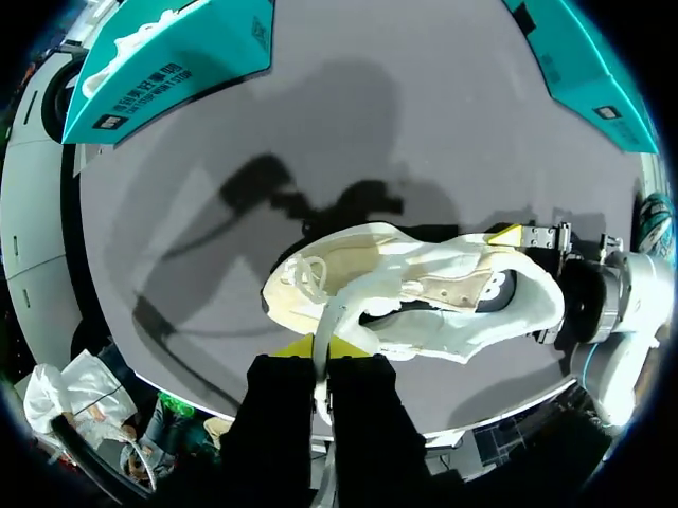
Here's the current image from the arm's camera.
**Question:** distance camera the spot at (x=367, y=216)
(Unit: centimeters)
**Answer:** From the lens, the spot at (x=367, y=216) is about 23 cm away.

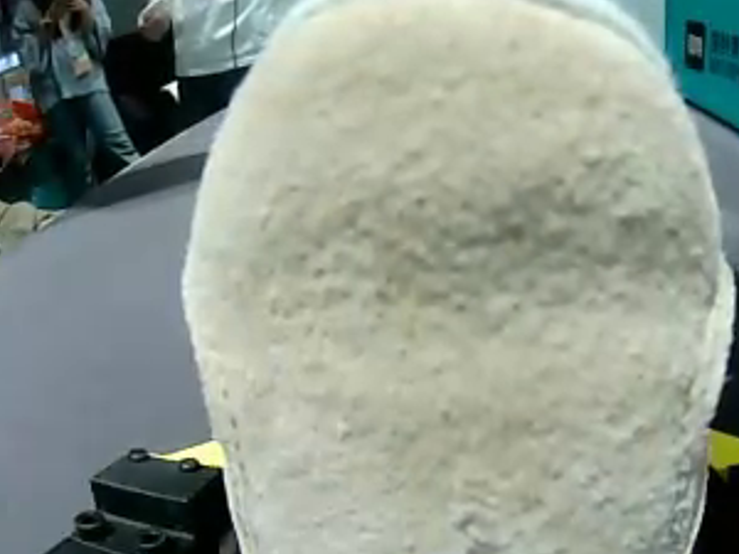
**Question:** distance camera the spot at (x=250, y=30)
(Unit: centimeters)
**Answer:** From the lens, the spot at (x=250, y=30) is about 115 cm away.

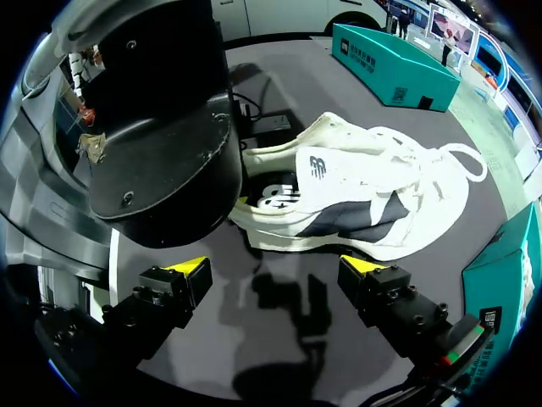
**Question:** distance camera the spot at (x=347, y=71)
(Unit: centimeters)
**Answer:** From the lens, the spot at (x=347, y=71) is about 43 cm away.

